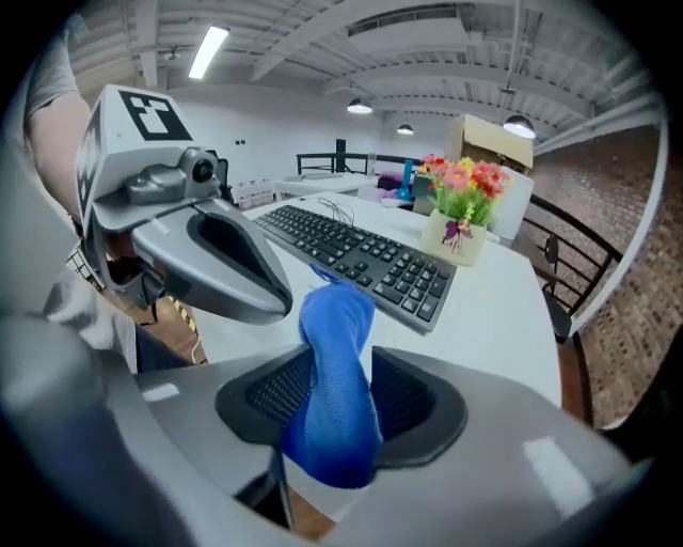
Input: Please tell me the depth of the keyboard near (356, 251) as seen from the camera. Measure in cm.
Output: 24.8
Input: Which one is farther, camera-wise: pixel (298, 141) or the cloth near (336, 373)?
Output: pixel (298, 141)
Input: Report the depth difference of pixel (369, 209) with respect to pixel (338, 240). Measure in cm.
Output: 21.9
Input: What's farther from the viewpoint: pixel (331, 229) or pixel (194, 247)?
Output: pixel (331, 229)
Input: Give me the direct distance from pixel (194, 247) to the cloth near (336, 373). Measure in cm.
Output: 12.2
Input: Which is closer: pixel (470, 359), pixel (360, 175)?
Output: pixel (470, 359)
